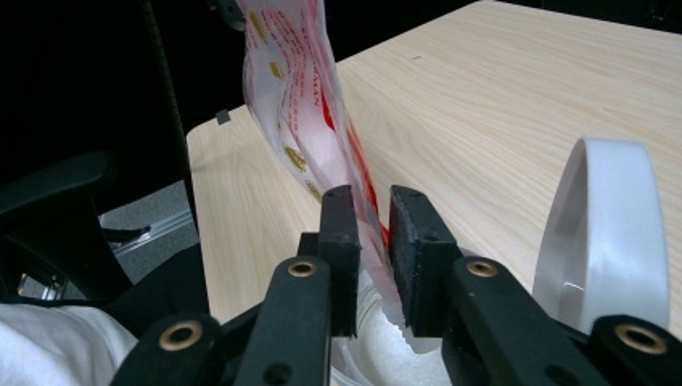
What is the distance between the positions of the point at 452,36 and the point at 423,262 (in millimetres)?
578

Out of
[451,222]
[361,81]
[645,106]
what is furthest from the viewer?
[361,81]

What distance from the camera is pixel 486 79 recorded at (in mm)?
444

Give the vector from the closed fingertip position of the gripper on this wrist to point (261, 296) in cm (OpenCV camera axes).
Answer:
(-7.6, 8.2, 18.5)

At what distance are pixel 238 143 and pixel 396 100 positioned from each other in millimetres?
227

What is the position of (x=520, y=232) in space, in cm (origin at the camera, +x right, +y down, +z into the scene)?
(14.2, 3.1, 27.4)

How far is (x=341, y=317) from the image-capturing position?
7.8cm

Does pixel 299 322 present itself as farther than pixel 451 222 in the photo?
No

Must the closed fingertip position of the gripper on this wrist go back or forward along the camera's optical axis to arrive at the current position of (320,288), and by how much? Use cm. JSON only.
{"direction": "back", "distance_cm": 4.7}

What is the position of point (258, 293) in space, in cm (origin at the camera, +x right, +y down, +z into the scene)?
(-7.1, 8.7, 30.1)

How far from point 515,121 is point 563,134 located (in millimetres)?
49

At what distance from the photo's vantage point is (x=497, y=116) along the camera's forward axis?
38.5 cm

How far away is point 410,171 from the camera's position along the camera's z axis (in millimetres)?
360

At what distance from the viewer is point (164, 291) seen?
42.2 centimetres

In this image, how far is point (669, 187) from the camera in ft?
0.876

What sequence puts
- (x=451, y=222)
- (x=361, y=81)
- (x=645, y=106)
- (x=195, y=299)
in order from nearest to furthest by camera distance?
(x=451, y=222), (x=645, y=106), (x=195, y=299), (x=361, y=81)

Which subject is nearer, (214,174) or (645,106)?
(645,106)

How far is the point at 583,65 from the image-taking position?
412mm

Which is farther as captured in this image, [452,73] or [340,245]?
[452,73]

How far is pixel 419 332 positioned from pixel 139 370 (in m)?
0.057

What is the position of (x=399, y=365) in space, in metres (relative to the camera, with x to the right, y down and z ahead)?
(0.039, 0.113, 0.227)

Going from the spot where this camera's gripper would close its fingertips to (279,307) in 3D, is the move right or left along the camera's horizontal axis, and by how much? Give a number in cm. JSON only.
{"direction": "left", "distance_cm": 1.9}

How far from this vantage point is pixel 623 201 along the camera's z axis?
0.068m

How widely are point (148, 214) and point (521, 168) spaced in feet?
4.927

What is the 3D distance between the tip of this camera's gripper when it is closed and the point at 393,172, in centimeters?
25.9

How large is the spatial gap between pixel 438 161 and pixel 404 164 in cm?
3.5

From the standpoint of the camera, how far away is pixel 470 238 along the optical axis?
28.3cm
